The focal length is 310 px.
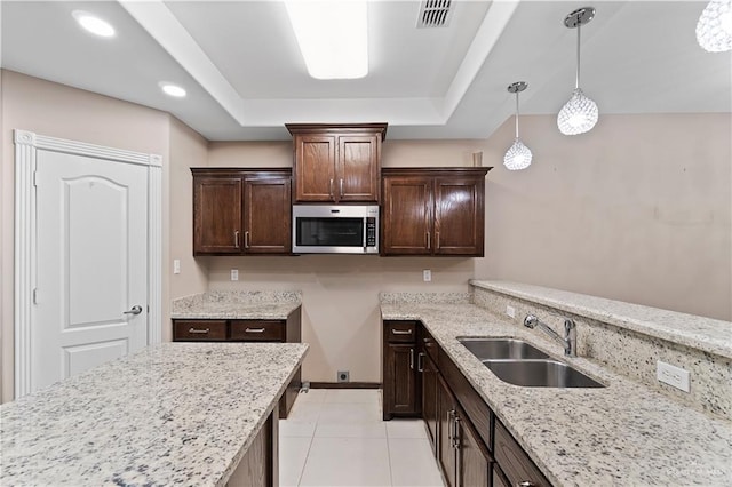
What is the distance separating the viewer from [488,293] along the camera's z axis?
9.14ft

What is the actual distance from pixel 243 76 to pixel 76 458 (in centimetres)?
258

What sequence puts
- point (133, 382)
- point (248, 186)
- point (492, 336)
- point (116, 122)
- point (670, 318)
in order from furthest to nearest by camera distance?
point (248, 186) > point (116, 122) > point (492, 336) > point (670, 318) > point (133, 382)

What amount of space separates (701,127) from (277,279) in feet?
14.8

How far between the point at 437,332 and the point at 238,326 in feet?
5.43

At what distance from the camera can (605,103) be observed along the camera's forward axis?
2.91m

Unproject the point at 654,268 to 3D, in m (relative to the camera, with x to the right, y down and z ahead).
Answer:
(2.86, 0.24, 3.08)

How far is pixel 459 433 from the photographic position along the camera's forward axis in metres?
1.50

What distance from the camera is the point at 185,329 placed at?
2639 millimetres

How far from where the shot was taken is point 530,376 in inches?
65.2

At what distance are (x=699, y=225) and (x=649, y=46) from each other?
2.02 metres

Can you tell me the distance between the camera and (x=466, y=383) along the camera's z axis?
56.5 inches

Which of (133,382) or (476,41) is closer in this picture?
(133,382)

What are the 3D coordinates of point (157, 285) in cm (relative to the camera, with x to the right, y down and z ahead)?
(-171, 34, 254)

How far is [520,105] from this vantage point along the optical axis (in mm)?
2666

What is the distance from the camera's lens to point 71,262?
218cm

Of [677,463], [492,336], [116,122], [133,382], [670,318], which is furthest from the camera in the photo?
[116,122]

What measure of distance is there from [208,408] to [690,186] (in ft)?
14.3

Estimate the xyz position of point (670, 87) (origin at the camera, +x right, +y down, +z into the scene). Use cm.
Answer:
(260, -133, 265)

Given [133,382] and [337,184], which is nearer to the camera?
[133,382]

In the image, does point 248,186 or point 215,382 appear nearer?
point 215,382

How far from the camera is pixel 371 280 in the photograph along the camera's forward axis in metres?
3.24

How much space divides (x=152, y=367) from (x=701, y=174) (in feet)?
15.3
